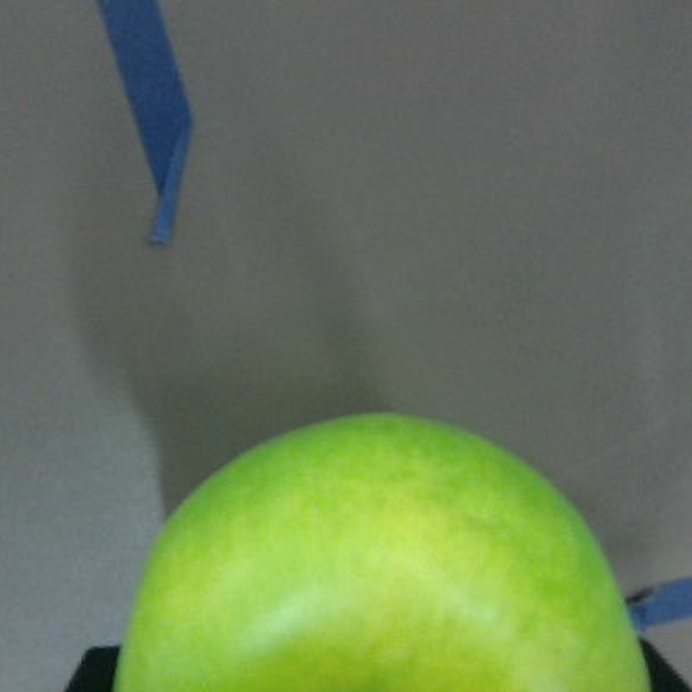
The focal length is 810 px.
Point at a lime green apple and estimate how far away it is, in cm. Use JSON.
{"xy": [376, 605], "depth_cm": 11.1}
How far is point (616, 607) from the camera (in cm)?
12.6
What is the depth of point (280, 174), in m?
0.14
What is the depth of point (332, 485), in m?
0.12
